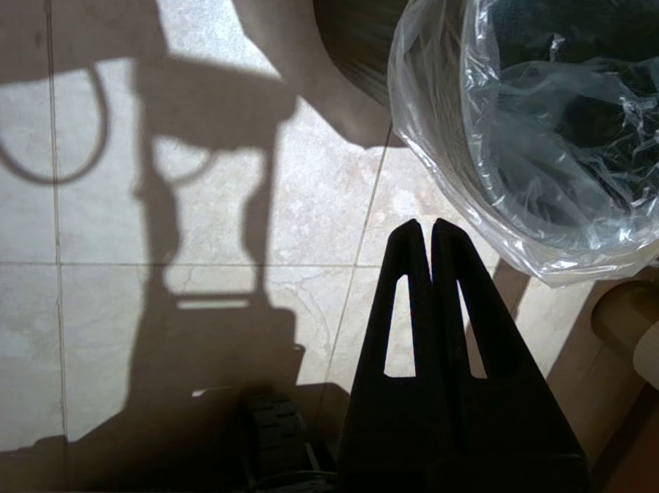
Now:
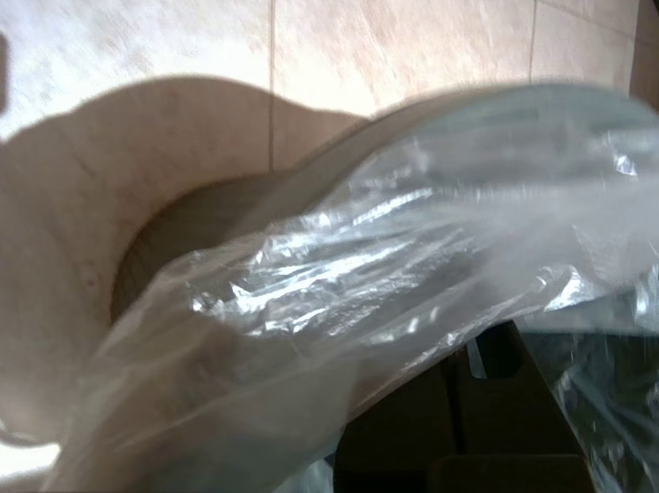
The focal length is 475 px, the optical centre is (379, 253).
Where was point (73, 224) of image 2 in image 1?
out of view
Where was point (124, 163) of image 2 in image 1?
out of view
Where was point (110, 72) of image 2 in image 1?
out of view
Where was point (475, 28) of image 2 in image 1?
out of view
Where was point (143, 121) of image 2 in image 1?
out of view
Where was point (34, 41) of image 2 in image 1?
out of view
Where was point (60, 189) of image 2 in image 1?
out of view
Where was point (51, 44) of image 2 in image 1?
out of view
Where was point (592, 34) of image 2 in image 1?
out of view
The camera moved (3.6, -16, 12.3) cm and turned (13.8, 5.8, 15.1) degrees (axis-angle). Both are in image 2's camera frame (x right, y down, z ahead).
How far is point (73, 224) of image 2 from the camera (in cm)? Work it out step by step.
Same point in image 1: out of view, so can't triangulate
Depth by eye ≈ 31.4 cm
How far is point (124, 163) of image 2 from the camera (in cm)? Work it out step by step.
Same point in image 1: out of view, so can't triangulate
Depth by eye ≈ 32.3 cm
